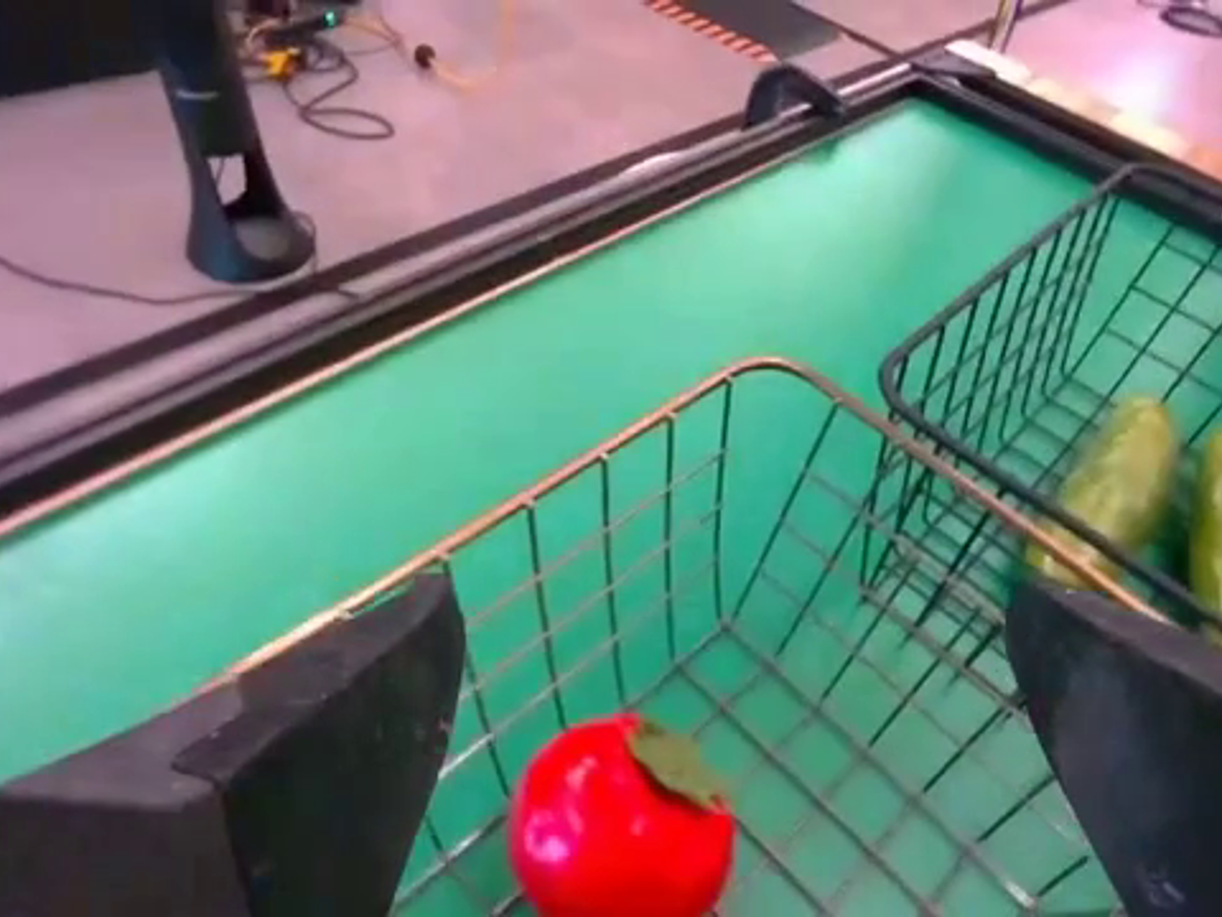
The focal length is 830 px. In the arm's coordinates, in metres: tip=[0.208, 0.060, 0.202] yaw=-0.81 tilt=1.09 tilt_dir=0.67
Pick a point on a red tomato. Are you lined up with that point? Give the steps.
Red tomato: pixel (614, 816)
Where the gripper would land if lowered vertically: below the image
Gap right in the image ≈ -0.003 m
Gap up in the image ≈ 0.023 m
Image right, in the arm's axes = (cos(yaw), sin(yaw)) = (cos(-0.81), sin(-0.81)) = (0.689, -0.724)
Image up, in the arm's axes = (-sin(yaw), cos(yaw)) = (0.724, 0.689)
Move = gap right × image right + gap up × image up = -0.003 × (0.689, -0.724) + 0.023 × (0.724, 0.689) = (0.015, 0.018) m
New position = tip + move = (0.208, 0.060) + (0.015, 0.018) = (0.223, 0.078) m
Length of the move = √(0.015² + 0.018²) = 0.023 m
Lined up (within 0.02 m)? 0.023 ≥ 0.02, so no
